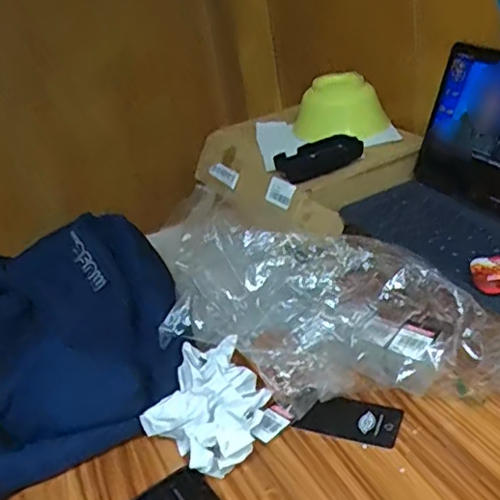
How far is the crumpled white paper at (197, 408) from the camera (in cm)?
57.1
